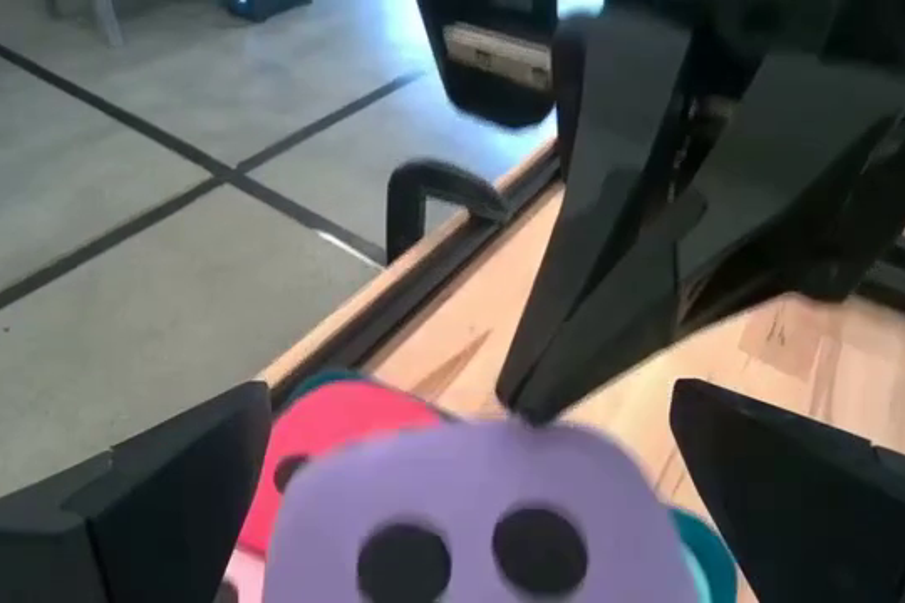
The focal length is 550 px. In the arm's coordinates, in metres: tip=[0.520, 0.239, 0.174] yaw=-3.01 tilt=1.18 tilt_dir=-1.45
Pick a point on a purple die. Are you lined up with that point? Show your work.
Purple die: at (468, 520)
Spot straight below the gripper: (476, 424)
Error right in the image ≈ -0.003 m
Error up in the image ≈ -0.021 m
Image right, in the arm's axes = (cos(yaw), sin(yaw)) = (cos(-3.01), sin(-3.01)) = (-0.991, -0.131)
Image up, in the arm's axes = (-sin(yaw), cos(yaw)) = (0.131, -0.991)
Move = error right * image right + error up * image up = -0.003 * (-0.991, -0.131) + (-0.021) * (0.131, -0.991) = (0.000, 0.021) m
New position = tip + move = (0.520, 0.239) + (0.000, 0.021) = (0.520, 0.260) m
Length of the move = sqrt(0.000^2 + 0.021^2) = 0.021 m
Lined up (within 0.02 m)? 0.021 >= 0.02, so no
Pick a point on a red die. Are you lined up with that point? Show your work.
Red die: at (344, 426)
Spot straight below the gripper: (476, 424)
Error right in the image ≈ -0.041 m
Error up in the image ≈ 0.056 m
Image right, in the arm's axes = (cos(yaw), sin(yaw)) = (cos(-3.01), sin(-3.01)) = (-0.991, -0.131)
Image up, in the arm's axes = (-sin(yaw), cos(yaw)) = (0.131, -0.991)
Move = error right * image right + error up * image up = -0.041 * (-0.991, -0.131) + 0.056 * (0.131, -0.991) = (0.048, -0.050) m
New position = tip + move = (0.520, 0.239) + (0.048, -0.050) = (0.568, 0.189) m
Length of the move = sqrt(0.048^2 + (-0.050)^2) = 0.069 m
Lined up (within 0.02 m)? 0.069 >= 0.02, so no
